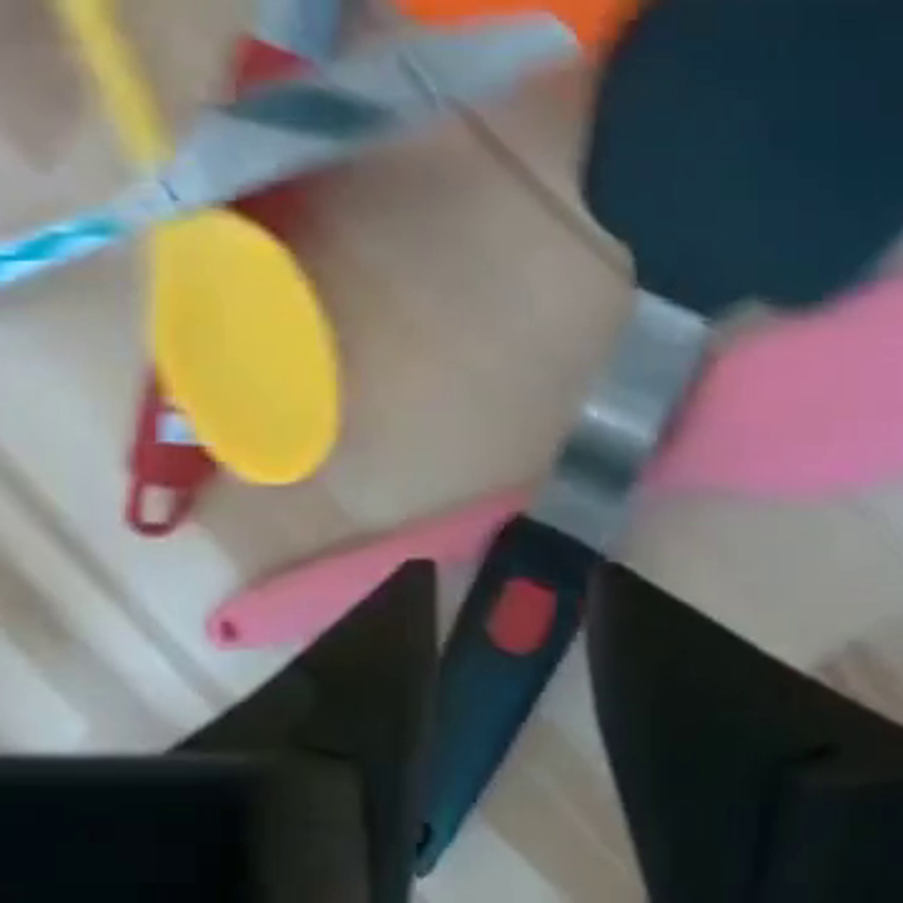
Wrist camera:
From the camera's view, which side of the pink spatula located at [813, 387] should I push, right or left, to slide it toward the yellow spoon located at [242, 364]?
Right.
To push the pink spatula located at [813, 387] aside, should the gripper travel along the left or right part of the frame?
Right.
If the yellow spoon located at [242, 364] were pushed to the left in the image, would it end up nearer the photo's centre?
No.
